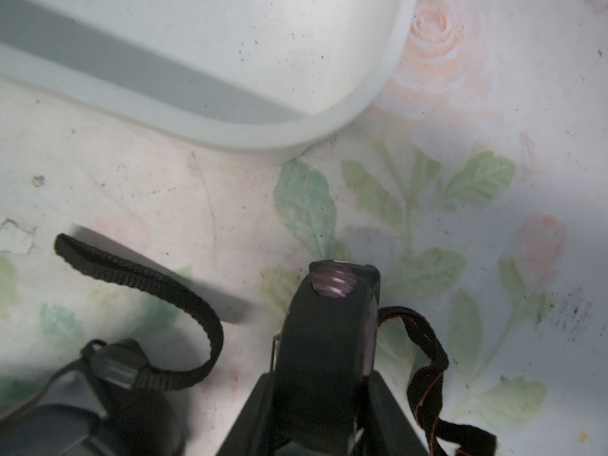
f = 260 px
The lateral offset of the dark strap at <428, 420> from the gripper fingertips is 60 millimetres to the right.
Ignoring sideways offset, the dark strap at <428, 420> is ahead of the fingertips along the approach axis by 19 millimetres.
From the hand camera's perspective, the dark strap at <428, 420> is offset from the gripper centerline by 54 millimetres down.
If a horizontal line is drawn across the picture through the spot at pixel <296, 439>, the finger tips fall above it.
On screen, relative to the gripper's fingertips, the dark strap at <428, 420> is lower.
